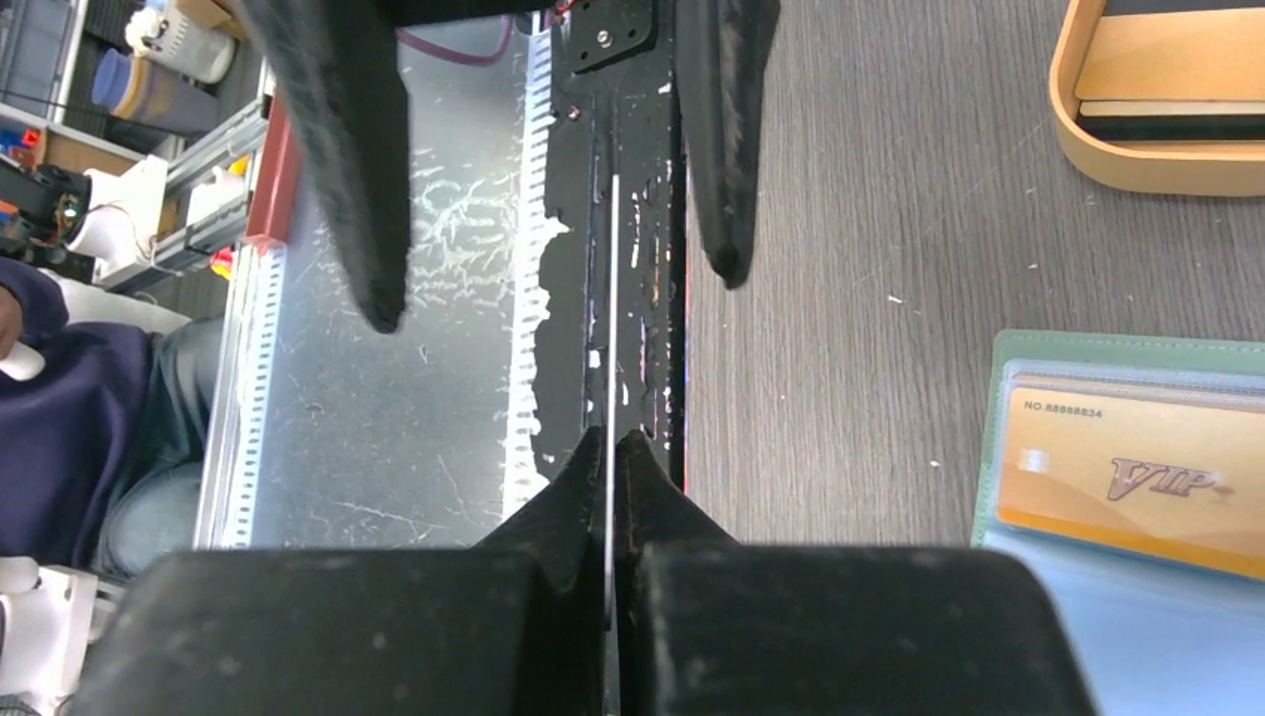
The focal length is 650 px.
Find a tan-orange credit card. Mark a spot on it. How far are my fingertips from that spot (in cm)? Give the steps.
Where the fingertips would meet: pixel (611, 444), depth ≈ 14.9 cm
Tan-orange credit card: pixel (1131, 470), depth ≈ 22.9 cm
Forward = object depth − fingertip depth = 22.9 − 14.9 = 8.0 cm
Right of the fingertips ≈ 18.5 cm
Down from the fingertips ≈ 2.0 cm
Distance = √(forward² + right² + down²) = √(8.0² + 18.5² + 2.0²) = 20.3 cm
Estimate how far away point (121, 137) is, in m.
3.049
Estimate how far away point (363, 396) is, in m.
0.538
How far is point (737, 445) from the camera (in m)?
0.341
